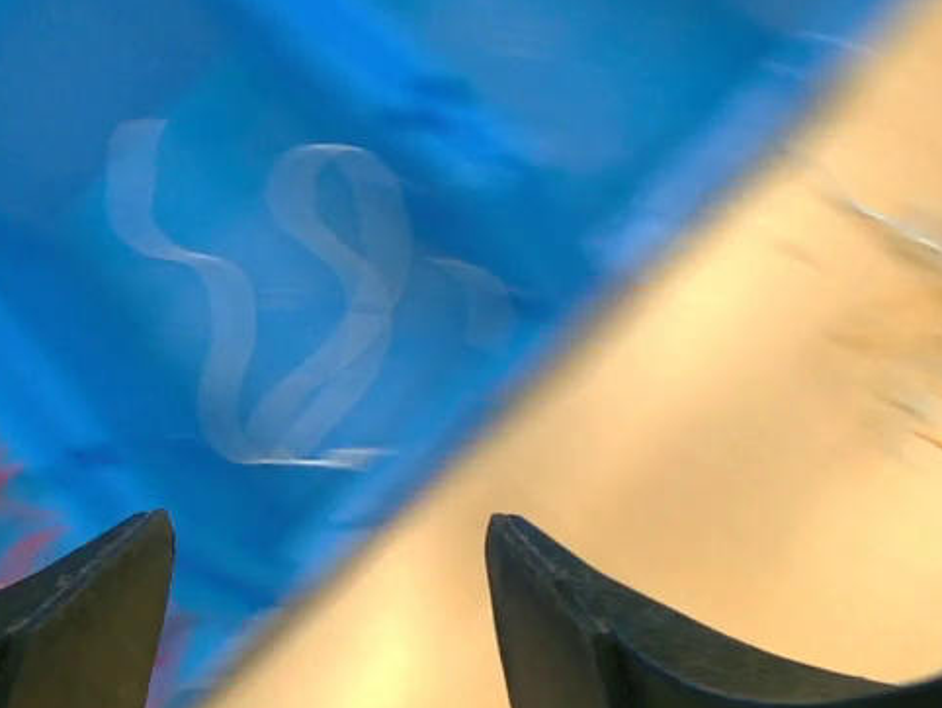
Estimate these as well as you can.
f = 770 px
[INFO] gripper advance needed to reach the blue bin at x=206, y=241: 21.6 centimeters
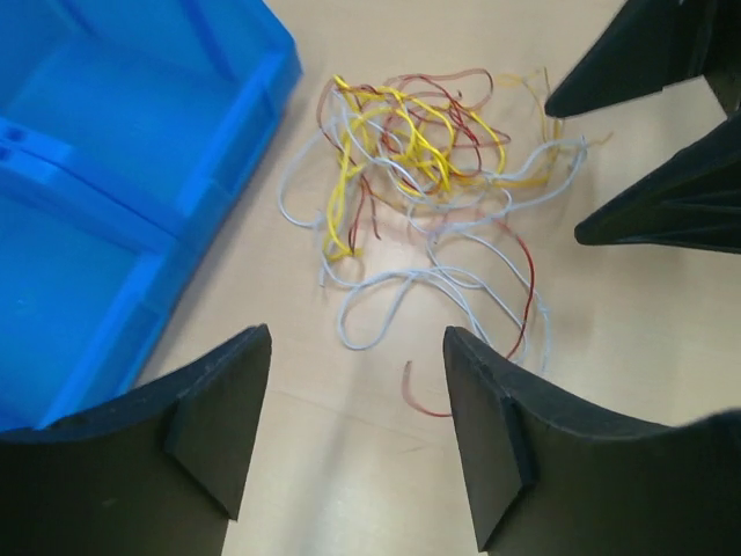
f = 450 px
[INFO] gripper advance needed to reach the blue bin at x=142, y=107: 24.8 centimeters
